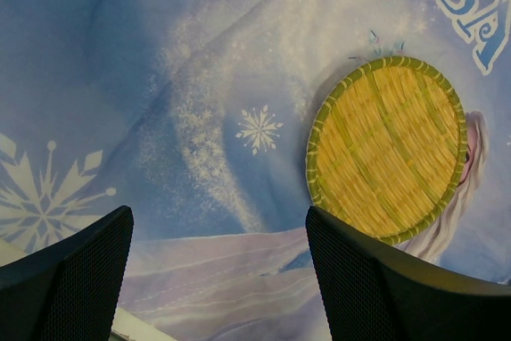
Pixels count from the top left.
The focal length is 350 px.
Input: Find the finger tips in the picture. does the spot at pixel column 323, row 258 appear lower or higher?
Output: lower
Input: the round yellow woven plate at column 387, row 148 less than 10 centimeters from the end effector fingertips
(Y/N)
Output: N
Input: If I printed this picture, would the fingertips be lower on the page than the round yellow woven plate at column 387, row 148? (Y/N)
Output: Y
